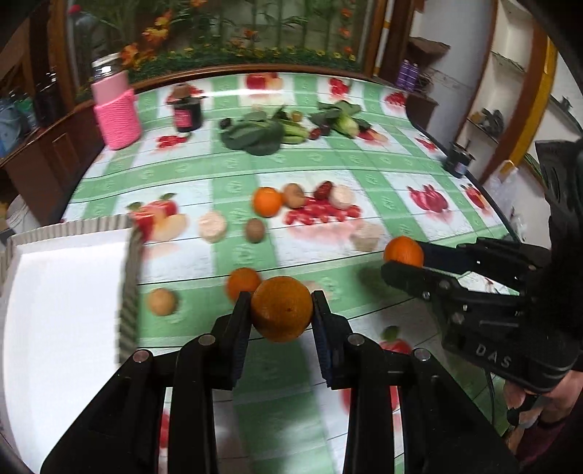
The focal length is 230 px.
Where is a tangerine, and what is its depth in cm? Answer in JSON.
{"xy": [268, 201], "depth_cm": 22.2}
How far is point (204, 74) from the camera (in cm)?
82.4
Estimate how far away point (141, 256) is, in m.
0.194
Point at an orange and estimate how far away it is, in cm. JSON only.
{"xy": [282, 306], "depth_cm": 9.8}
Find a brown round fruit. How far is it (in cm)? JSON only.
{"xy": [163, 302], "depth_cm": 15.3}
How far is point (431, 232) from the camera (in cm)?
25.1
